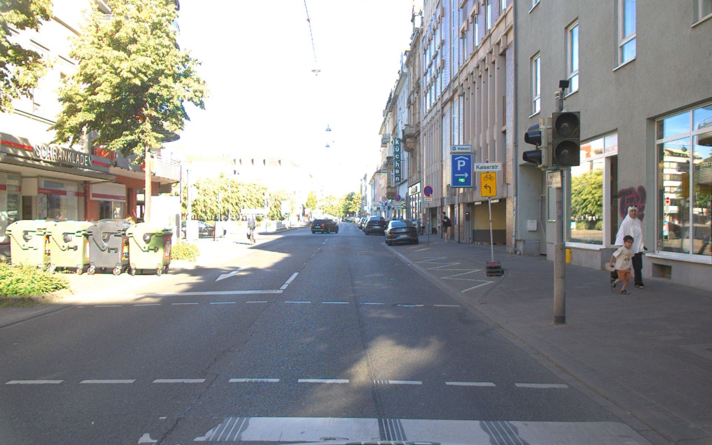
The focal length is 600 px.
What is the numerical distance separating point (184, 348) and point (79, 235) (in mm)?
11037

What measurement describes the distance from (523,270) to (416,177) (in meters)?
39.9

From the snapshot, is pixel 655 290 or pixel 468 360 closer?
pixel 468 360

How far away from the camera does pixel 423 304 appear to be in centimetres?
1123

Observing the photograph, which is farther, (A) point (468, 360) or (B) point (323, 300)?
(B) point (323, 300)

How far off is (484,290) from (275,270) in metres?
7.31

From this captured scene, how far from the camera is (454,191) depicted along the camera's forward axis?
36.3 meters

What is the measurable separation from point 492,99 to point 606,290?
1673 centimetres

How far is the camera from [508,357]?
695 centimetres

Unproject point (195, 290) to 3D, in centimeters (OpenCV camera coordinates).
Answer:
(-368, 151, 1329)

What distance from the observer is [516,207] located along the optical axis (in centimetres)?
2226

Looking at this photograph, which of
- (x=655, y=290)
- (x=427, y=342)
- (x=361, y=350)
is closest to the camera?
(x=361, y=350)

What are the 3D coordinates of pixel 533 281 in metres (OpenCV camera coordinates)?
(3.83, 1.34, 13.41)

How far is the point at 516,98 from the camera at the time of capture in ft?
73.2

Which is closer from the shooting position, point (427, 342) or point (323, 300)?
point (427, 342)

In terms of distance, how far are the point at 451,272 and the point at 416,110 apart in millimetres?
38924

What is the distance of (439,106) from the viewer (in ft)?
137

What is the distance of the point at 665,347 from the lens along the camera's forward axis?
22.2 ft

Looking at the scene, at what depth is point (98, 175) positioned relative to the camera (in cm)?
2618

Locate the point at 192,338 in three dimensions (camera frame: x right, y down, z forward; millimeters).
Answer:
(-2238, 1503, 7913)

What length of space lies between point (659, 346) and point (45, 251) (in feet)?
51.6

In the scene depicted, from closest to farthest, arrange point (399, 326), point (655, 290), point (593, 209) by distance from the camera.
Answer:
1. point (399, 326)
2. point (655, 290)
3. point (593, 209)

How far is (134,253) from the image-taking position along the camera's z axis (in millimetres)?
16661
